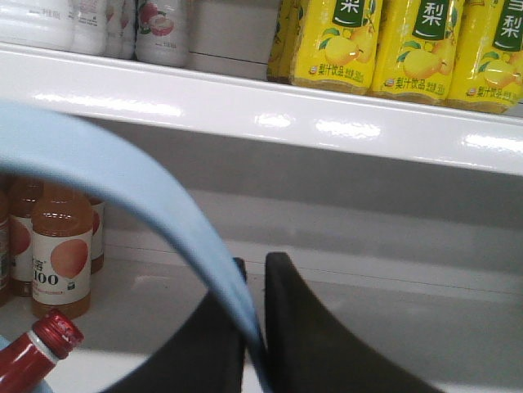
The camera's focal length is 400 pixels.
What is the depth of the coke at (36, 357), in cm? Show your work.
True size ≈ 3.0 cm
Opposite edges: (20, 337), (49, 372)
Size in the image = √((49 - 20)² + (372 - 337)²) = 45 px
Depth = focal length · true size / size in the image = 400 · 3.0 / 45 = 26.7 cm
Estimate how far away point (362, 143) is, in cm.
23.9
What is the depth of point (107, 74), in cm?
22.8
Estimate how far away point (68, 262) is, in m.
0.460
